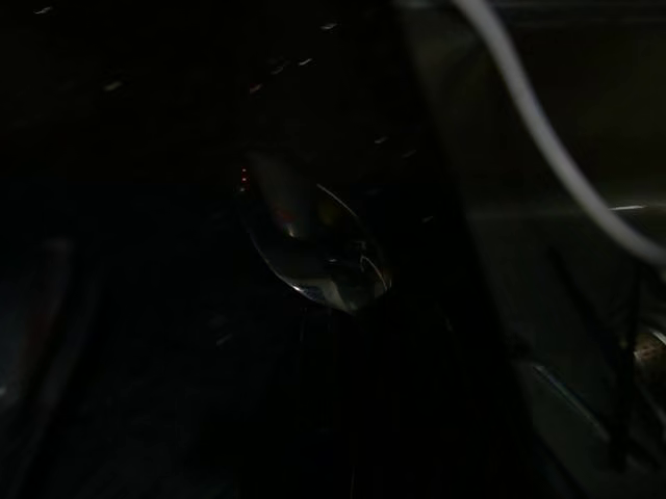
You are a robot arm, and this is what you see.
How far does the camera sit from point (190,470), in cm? 12.6
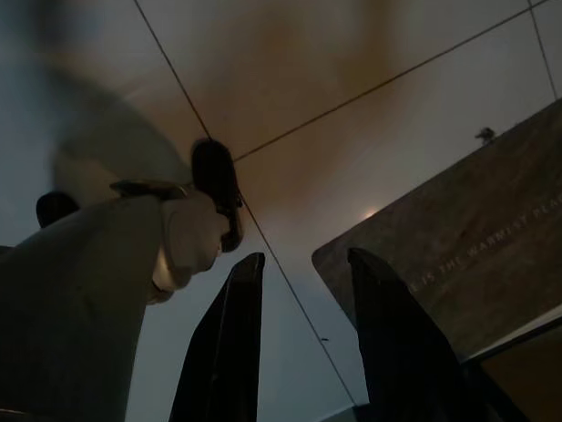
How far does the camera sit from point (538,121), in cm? 60.1
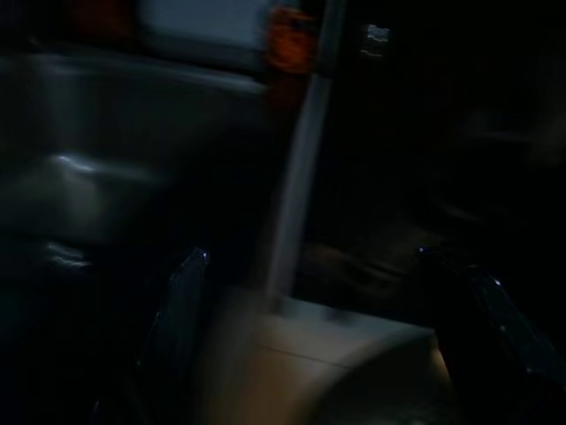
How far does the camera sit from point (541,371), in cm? 6.2
